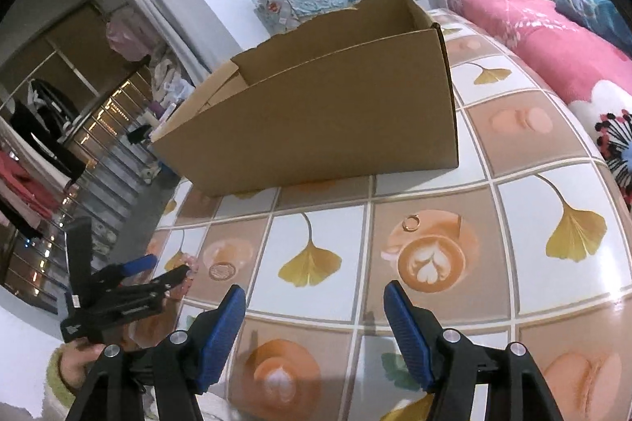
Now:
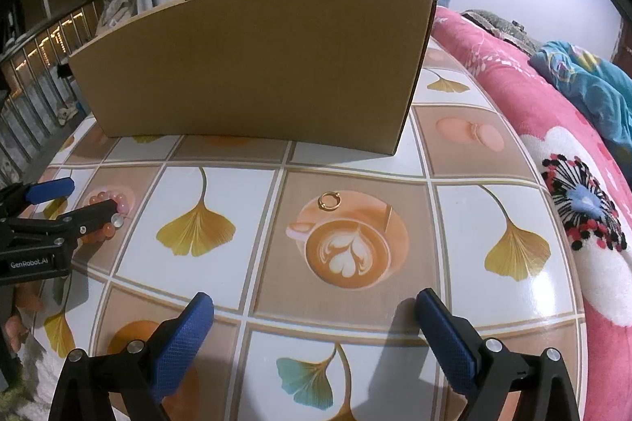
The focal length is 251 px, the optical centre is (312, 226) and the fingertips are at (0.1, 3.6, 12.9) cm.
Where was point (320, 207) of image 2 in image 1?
[404, 229]
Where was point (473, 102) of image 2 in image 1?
[517, 86]
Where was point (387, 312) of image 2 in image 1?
[466, 307]
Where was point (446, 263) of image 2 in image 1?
[512, 256]
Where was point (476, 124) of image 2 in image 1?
[524, 110]
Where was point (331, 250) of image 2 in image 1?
[417, 263]
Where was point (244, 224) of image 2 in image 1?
[348, 255]
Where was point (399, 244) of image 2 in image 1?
[471, 248]
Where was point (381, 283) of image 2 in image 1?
[459, 284]
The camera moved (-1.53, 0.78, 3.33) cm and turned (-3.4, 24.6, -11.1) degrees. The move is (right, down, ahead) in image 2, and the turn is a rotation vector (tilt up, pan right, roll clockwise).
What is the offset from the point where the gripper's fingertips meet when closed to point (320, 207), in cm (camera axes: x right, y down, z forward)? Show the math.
Match in image 1: (404, 229)
Lens distortion: too large to triangulate
Estimated depth ≈ 14.4 cm
Right of the camera = (x - centre x) × depth / focal length = (320 - 312) × 14.4 / 251 = 0.5 cm
Down from the camera = (y - centre y) × depth / focal length = (207 - 226) × 14.4 / 251 = -1.1 cm
From the fingertips = (right, down, depth) - fingertips = (0.5, -1.1, 14.4) - (0.1, 3.6, 12.9) = (0.4, -4.7, 1.5) cm
If I closed now, would that point be between the fingertips? no
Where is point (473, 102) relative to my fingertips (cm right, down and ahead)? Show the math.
Match in image 1: (517, 86)
Lens distortion: too large to triangulate
Estimated depth ≈ 18.9 cm
Right of the camera ≈ 16.1 cm
Down from the camera ≈ -12.3 cm
From the fingertips = (right, down, depth) - fingertips = (16.1, -12.3, 18.9) - (0.1, 3.6, 12.9) = (16.0, -15.9, 6.0) cm
If I closed now, would that point be between the fingertips? no
